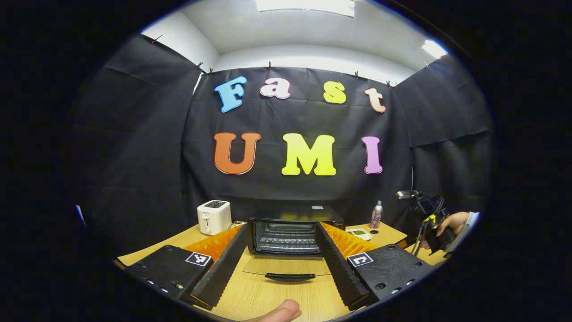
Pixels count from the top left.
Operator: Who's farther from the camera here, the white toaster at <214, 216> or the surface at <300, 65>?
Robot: the surface at <300, 65>
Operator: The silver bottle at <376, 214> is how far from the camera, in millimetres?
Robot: 644mm
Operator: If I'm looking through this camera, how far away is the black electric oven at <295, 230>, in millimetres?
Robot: 617mm
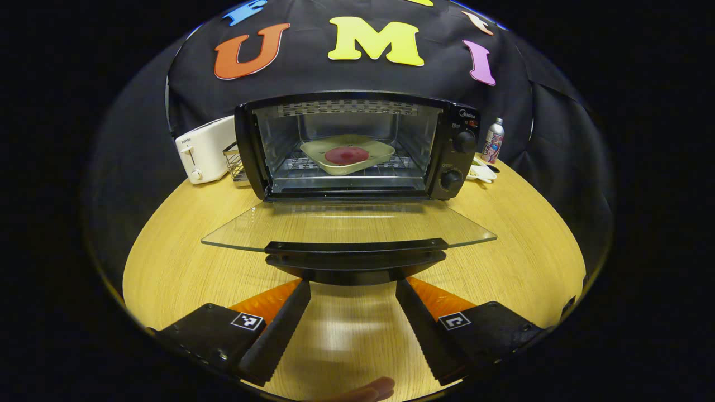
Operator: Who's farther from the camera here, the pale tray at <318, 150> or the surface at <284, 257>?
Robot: the pale tray at <318, 150>
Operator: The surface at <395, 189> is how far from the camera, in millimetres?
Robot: 276mm
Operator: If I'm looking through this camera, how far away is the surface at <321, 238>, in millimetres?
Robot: 236mm
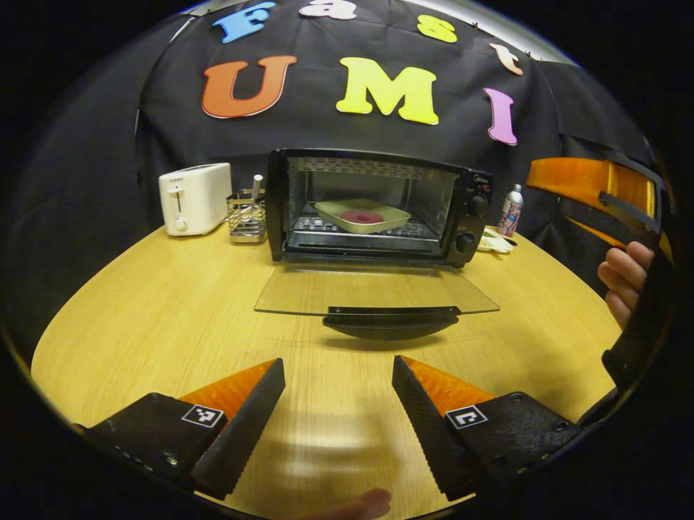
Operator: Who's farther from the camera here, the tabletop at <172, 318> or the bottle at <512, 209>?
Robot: the bottle
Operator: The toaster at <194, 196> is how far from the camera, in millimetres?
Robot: 376mm
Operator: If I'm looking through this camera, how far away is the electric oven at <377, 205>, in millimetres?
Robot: 466mm
